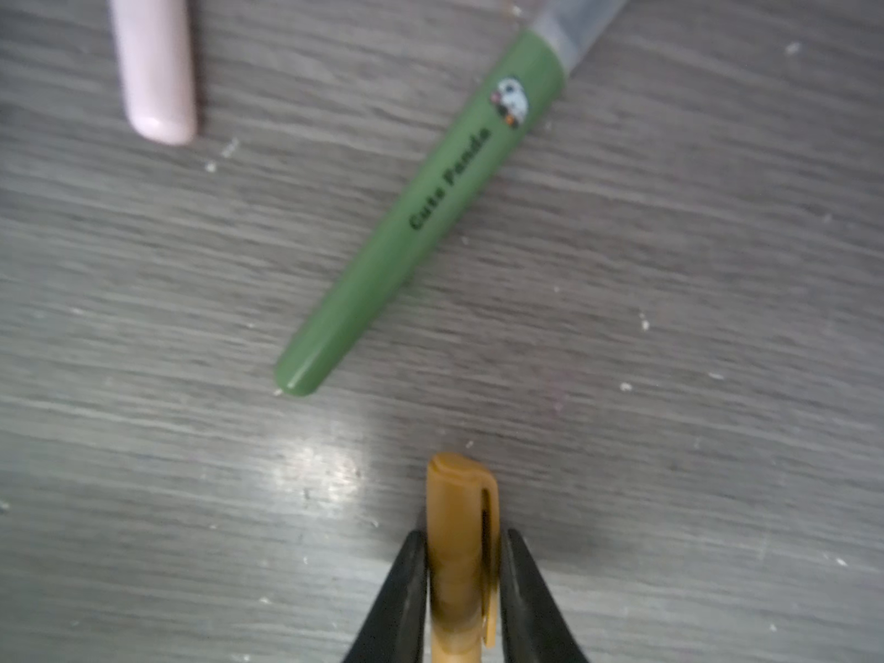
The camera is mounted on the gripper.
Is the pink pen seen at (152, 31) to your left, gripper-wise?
Yes.

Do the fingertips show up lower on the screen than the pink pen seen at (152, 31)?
Yes.

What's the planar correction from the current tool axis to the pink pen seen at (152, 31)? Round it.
Left by 6 centimeters; up by 10 centimeters.

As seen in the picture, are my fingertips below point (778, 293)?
Yes.

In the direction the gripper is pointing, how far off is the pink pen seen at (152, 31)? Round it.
~2 centimeters.

